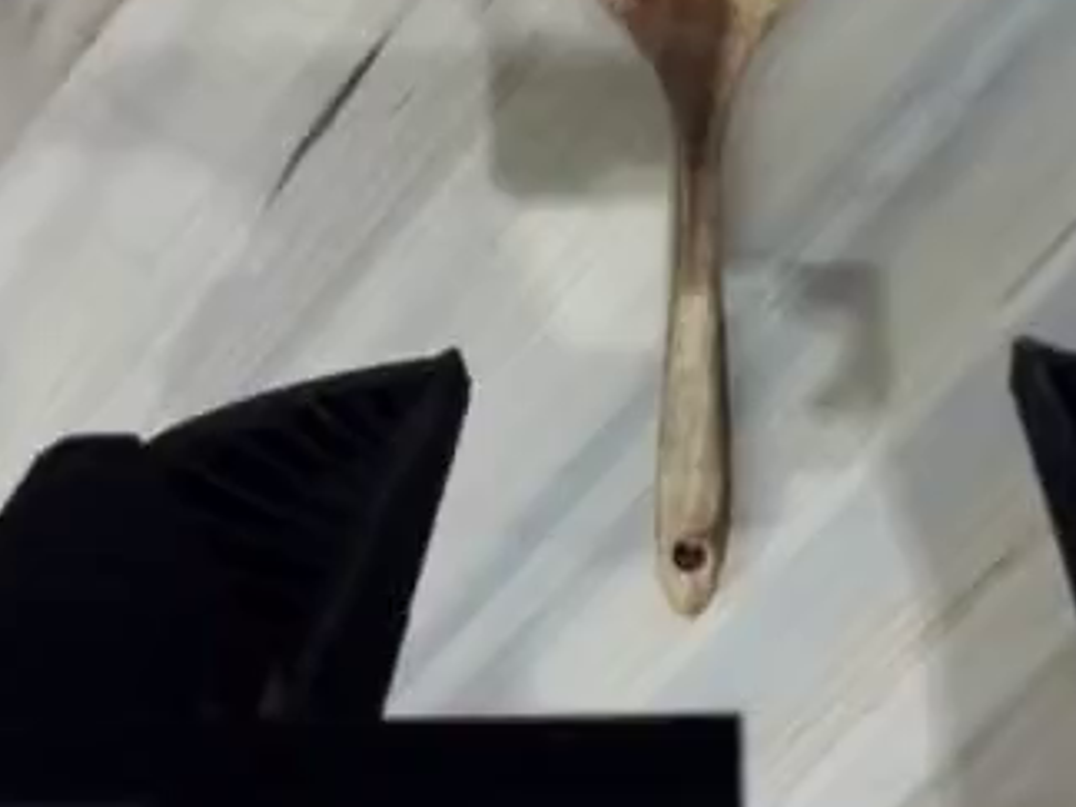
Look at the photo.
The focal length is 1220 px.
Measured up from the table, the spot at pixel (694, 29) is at 1.7 centimetres.
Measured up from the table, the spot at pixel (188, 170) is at 0.0 centimetres.
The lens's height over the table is 32.3 centimetres.
